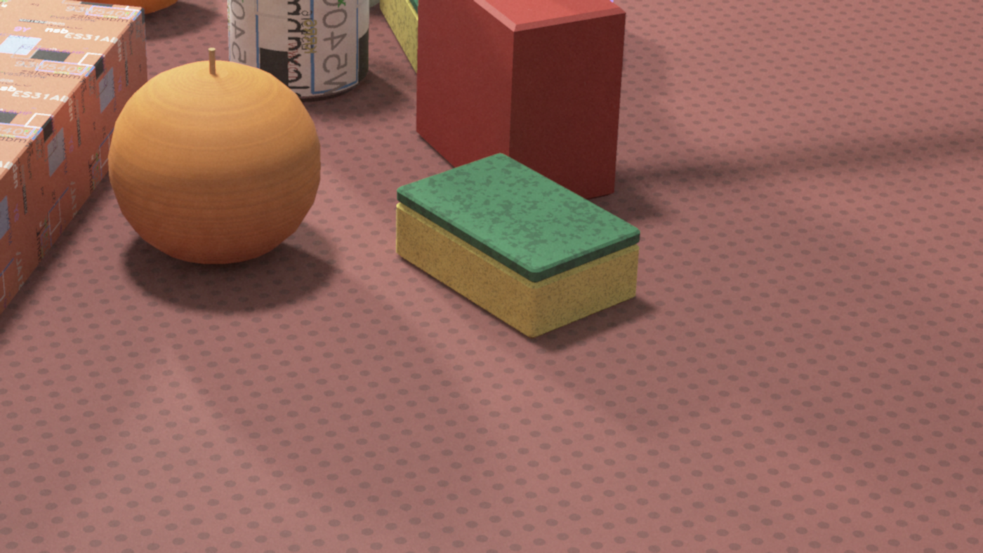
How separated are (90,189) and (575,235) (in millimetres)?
219

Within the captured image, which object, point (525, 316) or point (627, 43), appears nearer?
point (525, 316)

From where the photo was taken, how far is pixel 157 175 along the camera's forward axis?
828mm

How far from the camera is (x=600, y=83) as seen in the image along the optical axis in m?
0.905

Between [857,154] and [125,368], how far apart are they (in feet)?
1.187

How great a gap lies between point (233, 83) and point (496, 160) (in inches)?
4.64

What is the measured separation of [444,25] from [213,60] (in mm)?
127

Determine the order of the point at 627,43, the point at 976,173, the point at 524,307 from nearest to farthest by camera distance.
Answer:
1. the point at 524,307
2. the point at 976,173
3. the point at 627,43

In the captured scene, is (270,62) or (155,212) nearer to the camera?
(155,212)

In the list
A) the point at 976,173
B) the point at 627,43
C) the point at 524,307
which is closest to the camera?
the point at 524,307

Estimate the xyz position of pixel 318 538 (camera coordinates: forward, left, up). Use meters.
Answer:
(0.713, 0.057, -0.086)

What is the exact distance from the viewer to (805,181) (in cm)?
95.5

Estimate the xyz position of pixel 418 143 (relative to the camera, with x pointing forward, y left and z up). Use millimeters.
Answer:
(976, 33, 60)

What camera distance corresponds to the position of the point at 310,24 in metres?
0.987

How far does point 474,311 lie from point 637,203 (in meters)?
0.118

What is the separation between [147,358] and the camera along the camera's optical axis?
807 mm

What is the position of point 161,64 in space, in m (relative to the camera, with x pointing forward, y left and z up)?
(1.043, 0.159, 0.102)

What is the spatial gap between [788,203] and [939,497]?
22.0 cm

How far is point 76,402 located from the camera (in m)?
0.780

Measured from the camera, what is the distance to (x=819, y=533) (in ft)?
2.376

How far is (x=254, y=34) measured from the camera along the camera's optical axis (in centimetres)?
99.5

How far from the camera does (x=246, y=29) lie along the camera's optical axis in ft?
3.271
